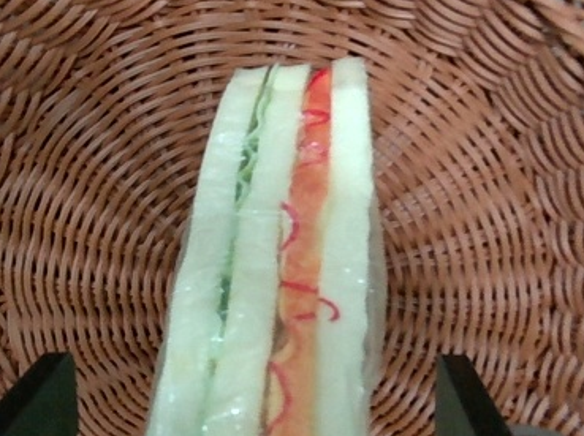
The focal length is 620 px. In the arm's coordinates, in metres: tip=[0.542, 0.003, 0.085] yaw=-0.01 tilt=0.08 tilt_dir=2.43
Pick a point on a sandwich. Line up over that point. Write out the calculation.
Sandwich: pixel (271, 304)
Going straight down, the gripper lands at: (261, 363)
Gap right in the image ≈ 0.005 m
Gap up in the image ≈ 0.020 m
Image right, in the arm's axes = (cos(yaw), sin(yaw)) = (cos(-0.01), sin(-0.01)) = (1.000, -0.010)
Image up, in the arm's axes = (-sin(yaw), cos(yaw)) = (0.010, 1.000)
Move = gap right × image right + gap up × image up = 0.005 × (1.000, -0.010) + 0.020 × (0.010, 1.000) = (0.005, 0.020) m
New position = tip + move = (0.542, 0.003) + (0.005, 0.020) = (0.547, 0.023) m
Length of the move = √(0.005² + 0.020²) = 0.021 m
Lined up before the move (within 0.02 m)? 0.021 ≥ 0.02, so no
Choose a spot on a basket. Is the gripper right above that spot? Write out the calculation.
Basket: pixel (2, 161)
Going straight down, the gripper lands at: (261, 363)
Gap right in the image ≈ -0.108 m
Gap up in the image ≈ 0.047 m
Image right, in the arm's axes = (cos(yaw), sin(yaw)) = (cos(-0.01), sin(-0.01)) = (1.000, -0.010)
Image up, in the arm's axes = (-sin(yaw), cos(yaw)) = (0.010, 1.000)
Move = gap right × image right + gap up × image up = -0.108 × (1.000, -0.010) + 0.047 × (0.010, 1.000) = (-0.108, 0.048) m
New position = tip + move = (0.542, 0.003) + (-0.108, 0.048) = (0.434, 0.051) m
Length of the move = √((-0.108)² + 0.048²) = 0.118 m
Lined up (within 0.02 m)? 0.118 ≥ 0.02, so no
